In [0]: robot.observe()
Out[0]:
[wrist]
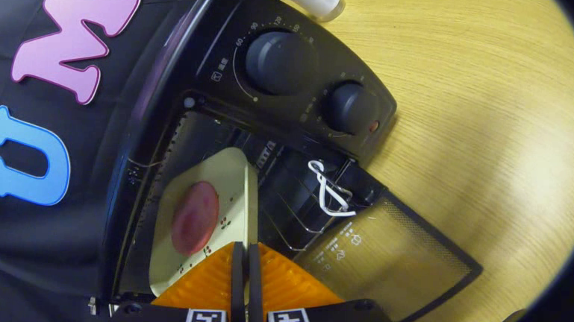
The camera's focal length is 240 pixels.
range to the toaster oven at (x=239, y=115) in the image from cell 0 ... 11.5 centimeters.
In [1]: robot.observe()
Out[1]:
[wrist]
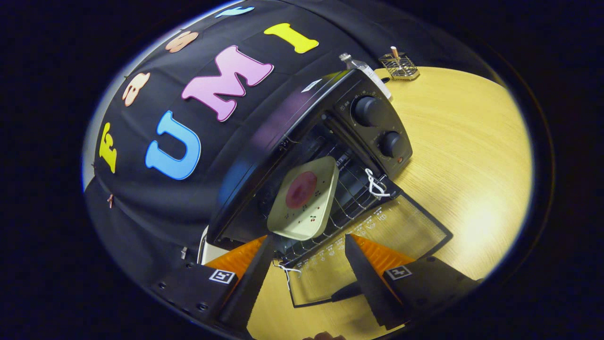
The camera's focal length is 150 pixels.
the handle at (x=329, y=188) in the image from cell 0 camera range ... 18.5 centimeters.
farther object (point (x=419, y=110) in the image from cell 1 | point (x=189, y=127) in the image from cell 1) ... Point (x=189, y=127) in the image from cell 1.
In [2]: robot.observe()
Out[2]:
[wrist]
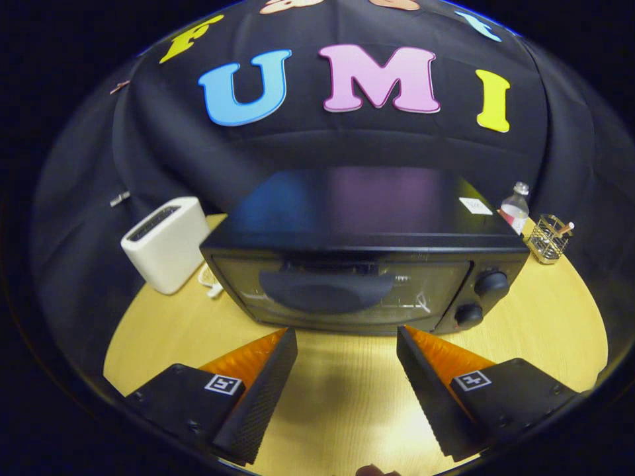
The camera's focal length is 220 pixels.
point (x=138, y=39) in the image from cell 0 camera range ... 45.3 centimeters.
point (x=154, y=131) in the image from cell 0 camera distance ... 9.7 centimeters.
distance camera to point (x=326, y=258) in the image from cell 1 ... 24.1 centimeters.
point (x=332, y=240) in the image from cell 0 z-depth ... 23.5 centimeters.
